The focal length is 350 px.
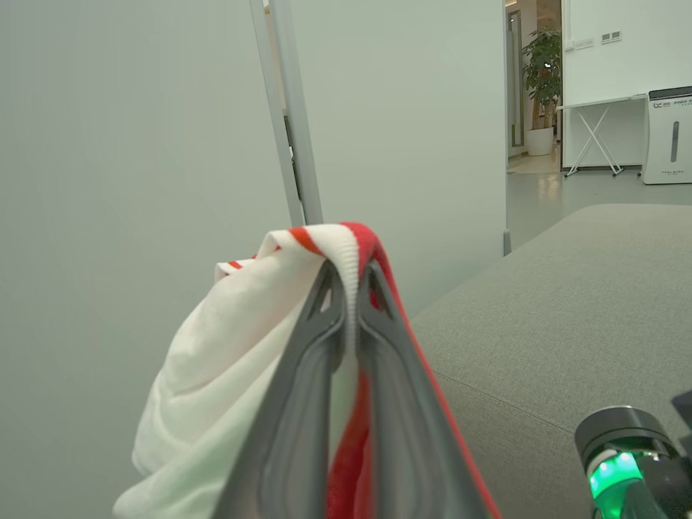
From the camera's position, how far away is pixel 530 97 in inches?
189.54

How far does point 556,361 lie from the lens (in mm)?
472

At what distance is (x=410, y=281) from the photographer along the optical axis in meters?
1.046

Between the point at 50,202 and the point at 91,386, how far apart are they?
27.8 cm

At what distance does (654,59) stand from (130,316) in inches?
164.24

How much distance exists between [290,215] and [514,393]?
503mm

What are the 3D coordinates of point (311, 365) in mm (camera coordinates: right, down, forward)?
(-7, 21, 71)

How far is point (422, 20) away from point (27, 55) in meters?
0.875

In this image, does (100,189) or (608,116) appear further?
(608,116)

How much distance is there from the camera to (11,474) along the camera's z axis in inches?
18.24

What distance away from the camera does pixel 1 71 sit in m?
0.393

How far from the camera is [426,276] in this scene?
3.595ft

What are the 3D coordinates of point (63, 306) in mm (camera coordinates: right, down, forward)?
(-399, 67, 483)

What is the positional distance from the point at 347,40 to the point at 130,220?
1.918 feet

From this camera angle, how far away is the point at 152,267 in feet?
1.835

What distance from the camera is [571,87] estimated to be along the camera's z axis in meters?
3.391

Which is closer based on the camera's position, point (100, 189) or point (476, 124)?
point (100, 189)

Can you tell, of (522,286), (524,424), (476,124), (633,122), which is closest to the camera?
(524,424)

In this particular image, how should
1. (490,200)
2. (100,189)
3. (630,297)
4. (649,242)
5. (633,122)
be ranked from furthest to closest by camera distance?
(633,122)
(490,200)
(649,242)
(630,297)
(100,189)

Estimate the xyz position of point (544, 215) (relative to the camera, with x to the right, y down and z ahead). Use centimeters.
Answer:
(151.3, -33.9, 268.8)

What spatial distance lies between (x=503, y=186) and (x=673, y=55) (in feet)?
9.493

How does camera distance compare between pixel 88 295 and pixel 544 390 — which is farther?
pixel 88 295

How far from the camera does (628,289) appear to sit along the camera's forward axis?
23.24 inches
